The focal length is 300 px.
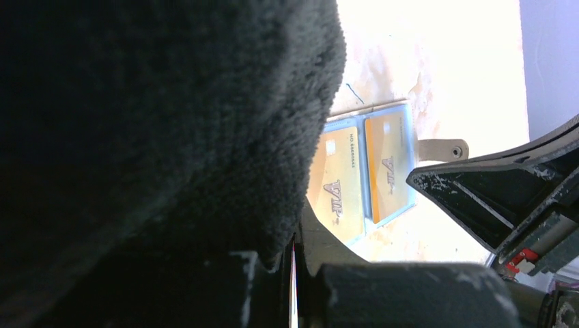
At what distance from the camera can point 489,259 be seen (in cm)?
42.9

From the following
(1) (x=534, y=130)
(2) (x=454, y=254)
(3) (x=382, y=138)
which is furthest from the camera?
(1) (x=534, y=130)

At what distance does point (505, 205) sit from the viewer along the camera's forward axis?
0.197 meters

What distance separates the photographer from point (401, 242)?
286 mm

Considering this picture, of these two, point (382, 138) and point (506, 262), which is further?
point (382, 138)

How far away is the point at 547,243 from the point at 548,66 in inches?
18.25

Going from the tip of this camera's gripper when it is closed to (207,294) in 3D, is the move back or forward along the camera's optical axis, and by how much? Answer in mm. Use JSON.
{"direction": "back", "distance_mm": 118}

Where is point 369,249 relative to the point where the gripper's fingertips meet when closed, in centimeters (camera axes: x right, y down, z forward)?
(6.6, 5.5, 10.7)

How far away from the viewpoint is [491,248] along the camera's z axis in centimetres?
19.7

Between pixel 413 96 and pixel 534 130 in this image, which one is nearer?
pixel 413 96

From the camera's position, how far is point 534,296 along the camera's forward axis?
382 millimetres

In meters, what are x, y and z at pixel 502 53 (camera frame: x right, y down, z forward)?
(0.280, -0.149, 0.393)

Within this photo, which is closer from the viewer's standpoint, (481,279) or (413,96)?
(481,279)

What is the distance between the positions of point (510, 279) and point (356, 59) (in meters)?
0.415

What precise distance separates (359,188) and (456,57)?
206 mm

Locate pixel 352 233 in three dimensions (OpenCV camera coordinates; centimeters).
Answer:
(4.6, 5.4, 23.1)

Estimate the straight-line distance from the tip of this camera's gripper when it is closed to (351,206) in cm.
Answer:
8.7

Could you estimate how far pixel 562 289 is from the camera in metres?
0.370

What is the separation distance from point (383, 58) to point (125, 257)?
24.9cm

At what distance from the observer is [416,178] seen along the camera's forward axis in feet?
0.765

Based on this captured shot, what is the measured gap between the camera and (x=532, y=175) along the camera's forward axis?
0.180 m

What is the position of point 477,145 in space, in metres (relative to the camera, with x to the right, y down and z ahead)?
(0.232, -0.023, 0.370)

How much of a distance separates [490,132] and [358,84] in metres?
0.270

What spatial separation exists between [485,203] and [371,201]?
0.079 metres

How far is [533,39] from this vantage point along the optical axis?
458 millimetres

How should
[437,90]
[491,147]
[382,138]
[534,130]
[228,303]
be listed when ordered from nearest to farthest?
[228,303], [382,138], [437,90], [491,147], [534,130]

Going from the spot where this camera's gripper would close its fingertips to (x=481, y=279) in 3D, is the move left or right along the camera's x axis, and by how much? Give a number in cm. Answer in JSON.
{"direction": "right", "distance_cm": 2.1}
